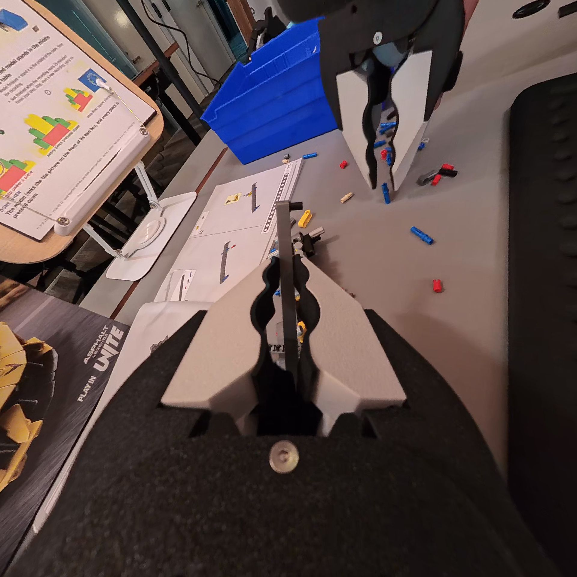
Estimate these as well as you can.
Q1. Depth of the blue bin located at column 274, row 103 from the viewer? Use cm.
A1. 36.4 cm

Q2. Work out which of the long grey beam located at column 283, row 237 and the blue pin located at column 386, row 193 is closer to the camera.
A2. The long grey beam

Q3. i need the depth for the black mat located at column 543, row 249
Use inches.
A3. 6.1 in

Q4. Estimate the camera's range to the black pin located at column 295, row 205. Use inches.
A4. 5.6 in

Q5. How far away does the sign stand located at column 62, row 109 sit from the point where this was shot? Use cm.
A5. 35.0 cm

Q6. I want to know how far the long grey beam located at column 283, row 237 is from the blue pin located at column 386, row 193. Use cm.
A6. 17.3 cm

